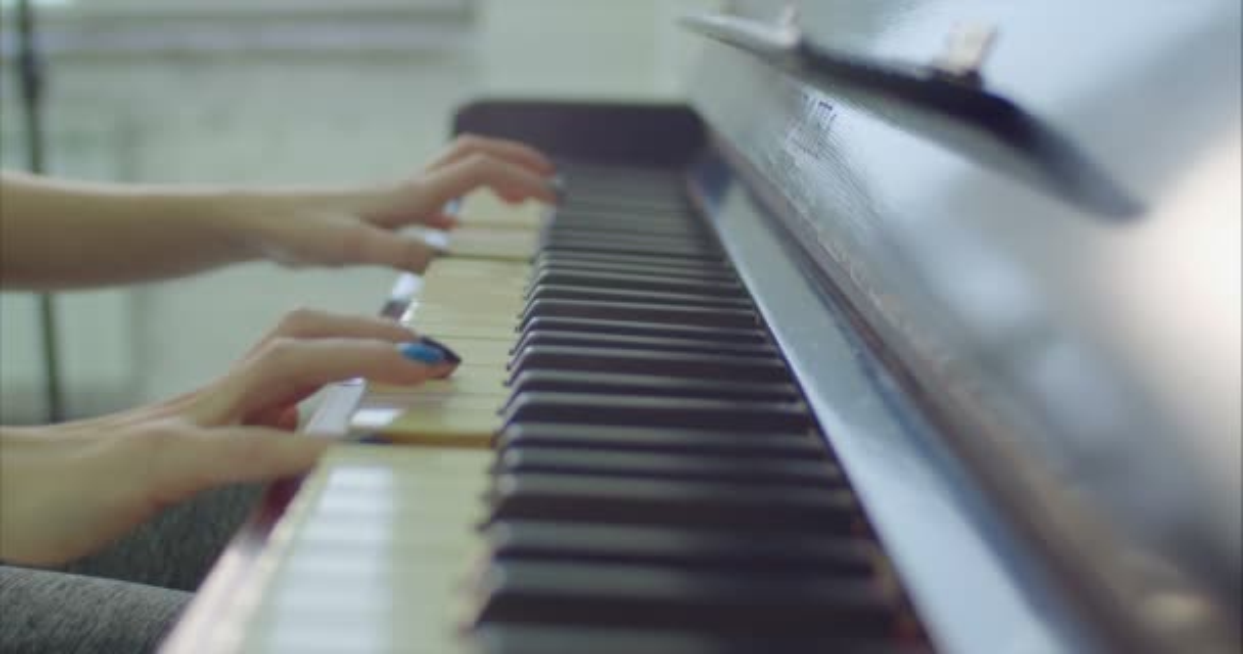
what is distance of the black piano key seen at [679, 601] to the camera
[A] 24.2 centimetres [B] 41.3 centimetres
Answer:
[B] 41.3 centimetres
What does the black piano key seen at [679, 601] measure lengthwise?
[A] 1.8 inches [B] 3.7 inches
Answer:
[B] 3.7 inches
